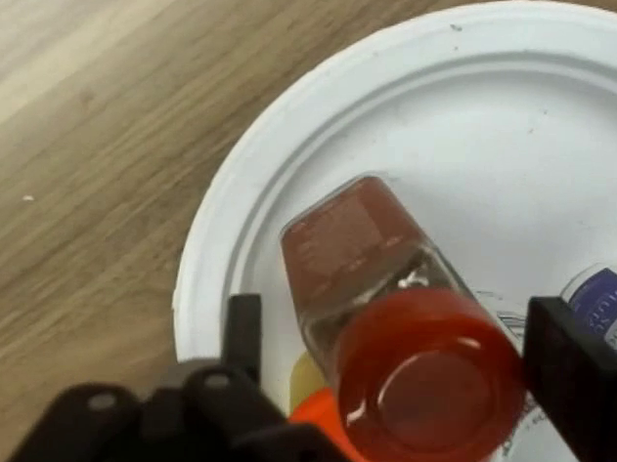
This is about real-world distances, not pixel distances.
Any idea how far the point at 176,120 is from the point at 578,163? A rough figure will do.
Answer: 14 centimetres
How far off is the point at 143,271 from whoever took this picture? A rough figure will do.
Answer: 26 centimetres
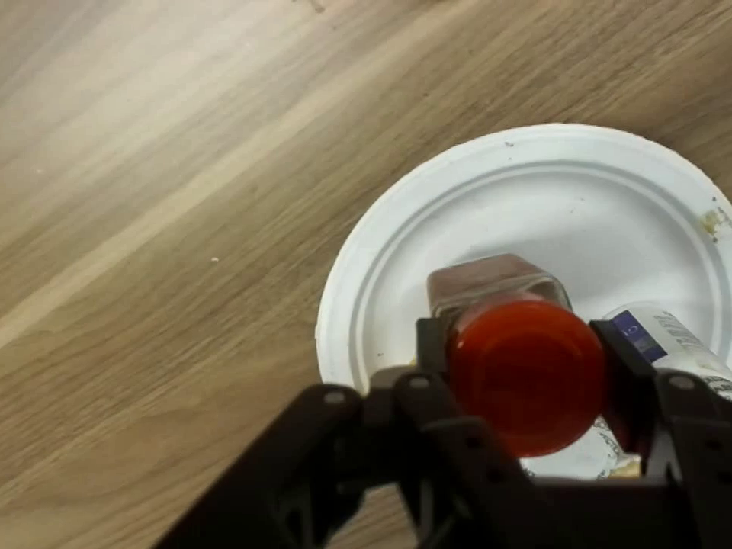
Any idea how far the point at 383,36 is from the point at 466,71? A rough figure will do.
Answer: 4 centimetres
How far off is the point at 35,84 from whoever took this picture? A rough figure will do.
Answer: 27 centimetres
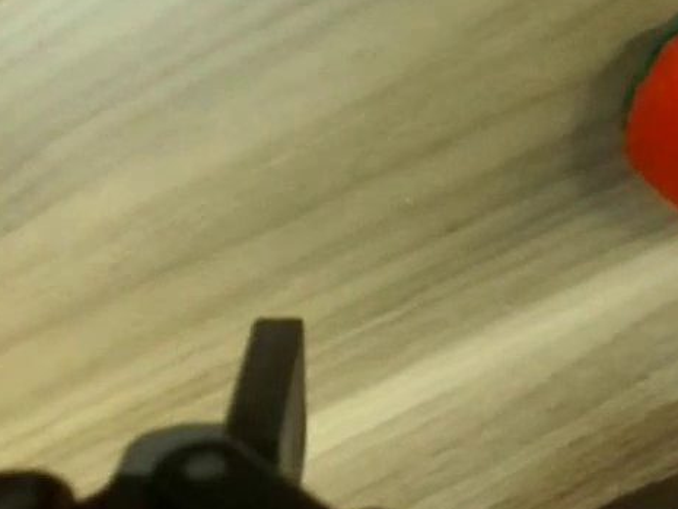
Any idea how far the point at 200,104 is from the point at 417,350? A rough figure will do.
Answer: 8 centimetres
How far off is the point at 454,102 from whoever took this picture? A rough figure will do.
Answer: 22 centimetres
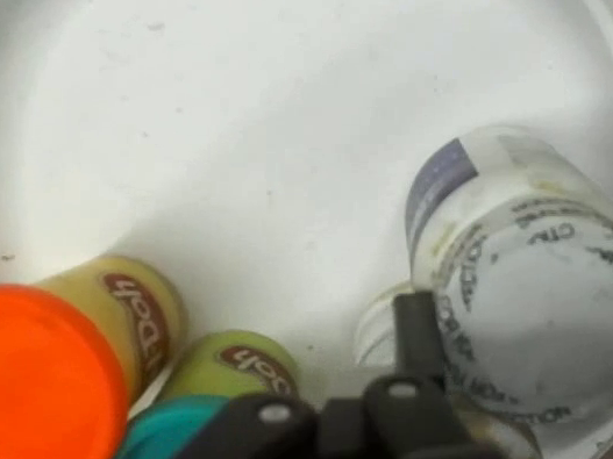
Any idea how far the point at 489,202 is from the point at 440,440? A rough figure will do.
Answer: 6 centimetres
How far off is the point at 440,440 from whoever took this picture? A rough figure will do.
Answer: 11 centimetres
